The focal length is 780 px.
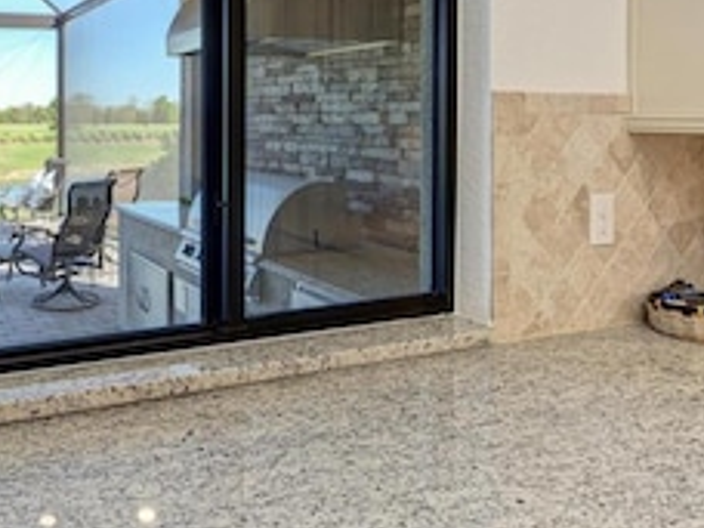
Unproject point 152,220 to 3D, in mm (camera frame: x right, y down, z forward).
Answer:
(-391, -83, 1483)

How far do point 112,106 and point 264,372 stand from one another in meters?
0.56

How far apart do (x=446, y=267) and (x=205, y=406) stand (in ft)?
2.32

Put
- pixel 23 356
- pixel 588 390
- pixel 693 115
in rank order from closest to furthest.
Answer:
1. pixel 23 356
2. pixel 588 390
3. pixel 693 115

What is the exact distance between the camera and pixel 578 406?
1489mm

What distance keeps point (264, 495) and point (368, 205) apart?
85 cm

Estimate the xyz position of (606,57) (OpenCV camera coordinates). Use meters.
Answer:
(0.56, -0.49, 1.92)

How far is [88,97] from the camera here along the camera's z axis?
1356mm

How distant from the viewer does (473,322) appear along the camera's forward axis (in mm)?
1813

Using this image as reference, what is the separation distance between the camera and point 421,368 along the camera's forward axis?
5.33 ft

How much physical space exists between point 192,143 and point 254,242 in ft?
0.80

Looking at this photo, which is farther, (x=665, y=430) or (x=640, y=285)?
(x=640, y=285)

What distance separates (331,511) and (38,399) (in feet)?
1.62

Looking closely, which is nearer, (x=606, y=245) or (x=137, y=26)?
(x=137, y=26)

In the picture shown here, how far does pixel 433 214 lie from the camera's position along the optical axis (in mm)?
1820

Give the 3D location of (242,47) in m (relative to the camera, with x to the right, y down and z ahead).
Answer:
(-0.21, -0.41, 1.44)

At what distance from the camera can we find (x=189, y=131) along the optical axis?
147 centimetres

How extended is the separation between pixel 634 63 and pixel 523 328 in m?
0.67

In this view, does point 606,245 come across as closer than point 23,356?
No

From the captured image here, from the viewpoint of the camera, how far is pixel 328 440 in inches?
49.3

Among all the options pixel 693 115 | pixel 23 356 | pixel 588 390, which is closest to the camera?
pixel 23 356

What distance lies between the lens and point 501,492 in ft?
3.72

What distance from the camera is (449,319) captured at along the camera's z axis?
1.83 metres
